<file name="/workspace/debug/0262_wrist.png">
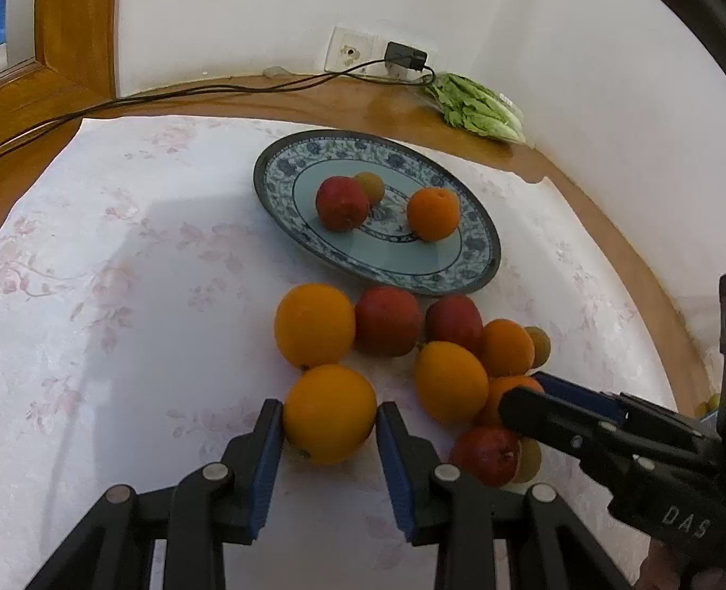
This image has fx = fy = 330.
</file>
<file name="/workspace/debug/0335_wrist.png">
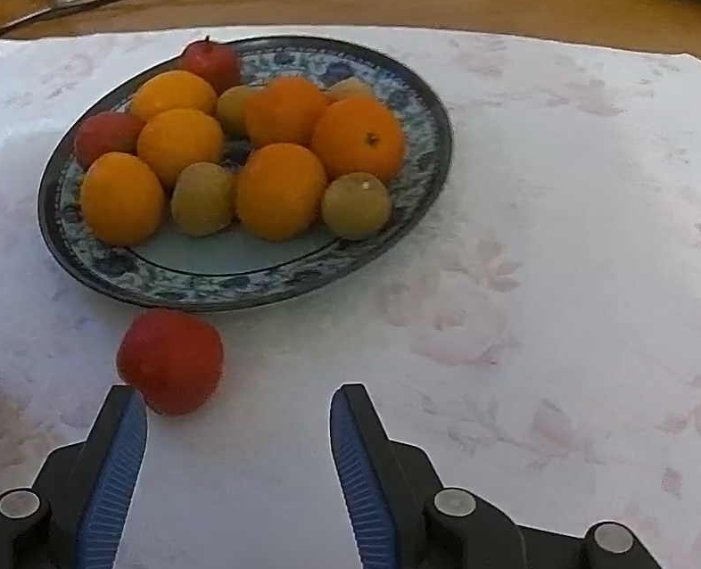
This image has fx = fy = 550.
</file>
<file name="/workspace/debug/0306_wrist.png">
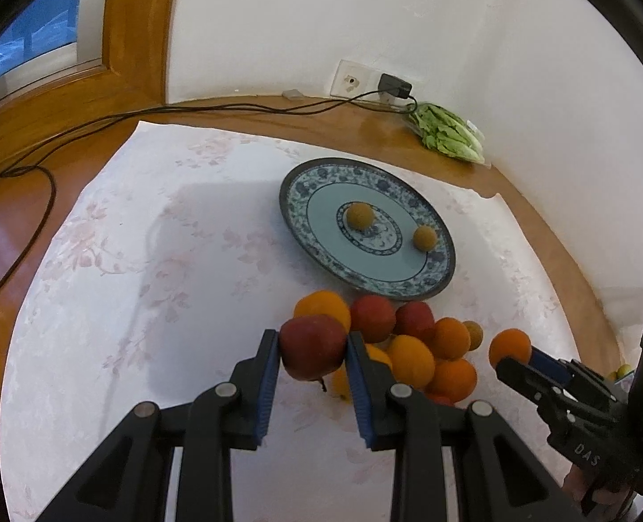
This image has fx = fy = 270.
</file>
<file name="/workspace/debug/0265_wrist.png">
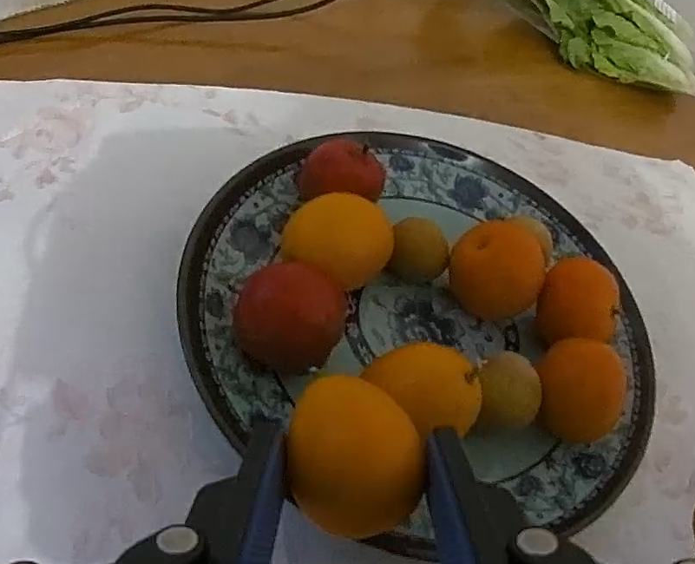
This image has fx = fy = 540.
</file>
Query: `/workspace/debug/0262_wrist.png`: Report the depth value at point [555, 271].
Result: 27.1 centimetres
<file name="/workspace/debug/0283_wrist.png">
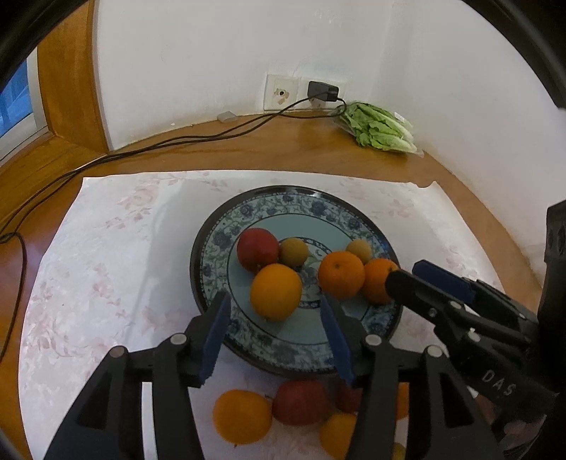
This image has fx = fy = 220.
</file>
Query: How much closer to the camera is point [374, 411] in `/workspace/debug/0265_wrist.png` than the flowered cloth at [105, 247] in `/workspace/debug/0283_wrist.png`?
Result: 4.9 centimetres
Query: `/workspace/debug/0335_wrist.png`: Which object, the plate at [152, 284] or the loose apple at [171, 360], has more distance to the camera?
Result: The plate
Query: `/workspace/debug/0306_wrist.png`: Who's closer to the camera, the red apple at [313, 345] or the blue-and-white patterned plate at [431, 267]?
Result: The red apple
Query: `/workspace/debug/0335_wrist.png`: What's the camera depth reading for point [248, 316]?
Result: 18.5 centimetres
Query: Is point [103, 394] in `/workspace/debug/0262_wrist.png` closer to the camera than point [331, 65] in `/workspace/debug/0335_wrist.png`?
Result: Yes
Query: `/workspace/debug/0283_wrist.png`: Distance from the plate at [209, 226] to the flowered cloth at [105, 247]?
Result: 10.9 centimetres
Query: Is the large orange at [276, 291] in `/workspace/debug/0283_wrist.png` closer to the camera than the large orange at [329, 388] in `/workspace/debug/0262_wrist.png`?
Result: No
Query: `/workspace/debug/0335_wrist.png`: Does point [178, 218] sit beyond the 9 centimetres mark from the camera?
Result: Yes
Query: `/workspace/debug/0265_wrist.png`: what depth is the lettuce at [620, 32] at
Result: 40.3 centimetres
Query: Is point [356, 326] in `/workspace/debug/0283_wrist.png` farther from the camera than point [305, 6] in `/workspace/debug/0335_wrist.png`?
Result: No
